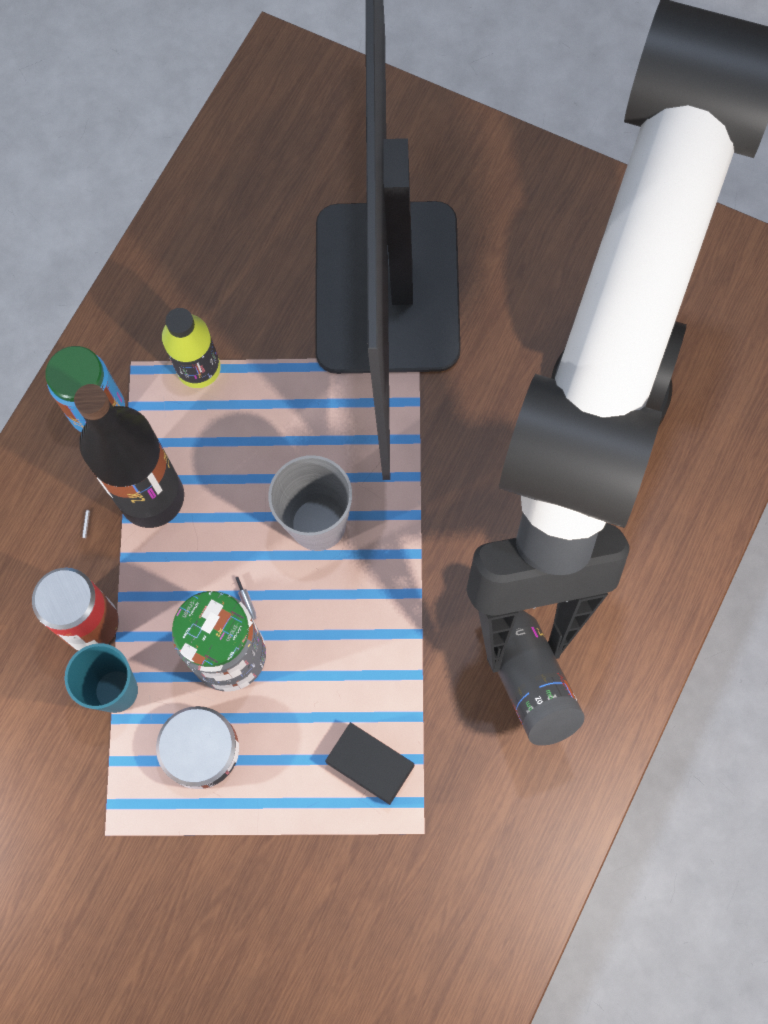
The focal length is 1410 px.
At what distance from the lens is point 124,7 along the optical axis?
2.557 m

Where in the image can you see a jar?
(76,374)

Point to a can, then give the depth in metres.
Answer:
(197,747), 1.495 metres

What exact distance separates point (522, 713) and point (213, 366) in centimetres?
55.0

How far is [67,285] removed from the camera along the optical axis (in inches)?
94.33

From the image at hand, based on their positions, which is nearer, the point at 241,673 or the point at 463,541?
the point at 241,673

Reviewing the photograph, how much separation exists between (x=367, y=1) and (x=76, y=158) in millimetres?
1318

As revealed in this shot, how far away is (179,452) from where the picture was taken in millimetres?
1632

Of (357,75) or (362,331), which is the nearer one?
(362,331)

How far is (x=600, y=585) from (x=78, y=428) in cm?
64.9

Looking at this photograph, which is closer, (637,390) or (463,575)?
(637,390)

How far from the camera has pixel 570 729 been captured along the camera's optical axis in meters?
1.395

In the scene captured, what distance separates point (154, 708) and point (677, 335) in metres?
0.690

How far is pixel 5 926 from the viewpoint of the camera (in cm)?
148.4

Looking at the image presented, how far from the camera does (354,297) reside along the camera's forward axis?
65.78 inches

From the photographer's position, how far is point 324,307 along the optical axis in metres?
1.668

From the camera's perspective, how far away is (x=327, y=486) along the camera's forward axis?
5.140ft

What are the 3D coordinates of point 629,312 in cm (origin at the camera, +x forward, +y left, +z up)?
(117.2, -20.4, 16.5)

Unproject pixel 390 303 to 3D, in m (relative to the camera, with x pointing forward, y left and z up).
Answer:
(1.667, -0.008, 0.246)
